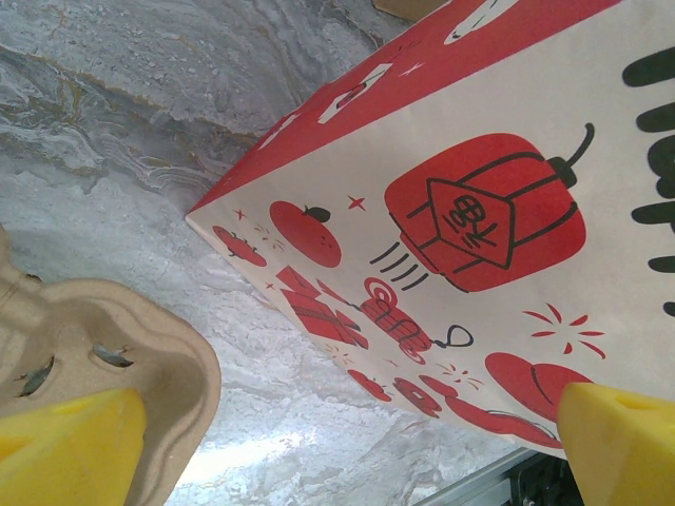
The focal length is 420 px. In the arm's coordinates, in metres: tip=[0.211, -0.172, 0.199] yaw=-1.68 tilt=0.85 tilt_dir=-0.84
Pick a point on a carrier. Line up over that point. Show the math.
Carrier: pixel (95, 358)
Going straight down, the gripper lands at: (177, 359)
Gap right in the picture ≈ -0.032 m
Gap up in the picture ≈ -0.001 m
Picture right, in the arm's axes = (cos(yaw), sin(yaw)) = (cos(-1.68), sin(-1.68)) = (-0.109, -0.994)
Picture up, in the arm's axes = (-sin(yaw), cos(yaw)) = (0.994, -0.109)
Move = gap right × picture right + gap up × picture up = -0.032 × (-0.109, -0.994) + (-0.001) × (0.994, -0.109) = (0.002, 0.032) m
Goal = tip + move = (0.211, -0.172) + (0.002, 0.032) = (0.213, -0.140) m
Length of the move = √(0.002² + 0.032²) = 0.032 m
Lined up to begin with (within 0.02 m)? 0.032 ≥ 0.02, so no
